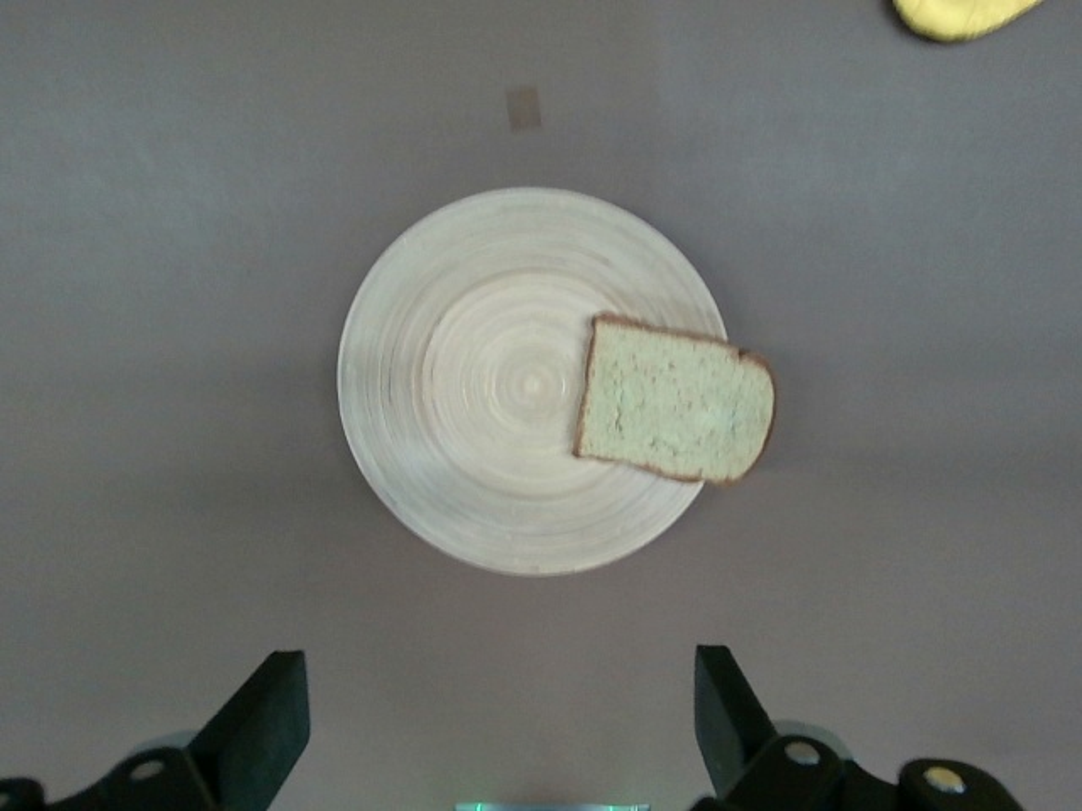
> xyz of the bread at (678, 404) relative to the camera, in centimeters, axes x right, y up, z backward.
(9.8, 0.6, -48.4)
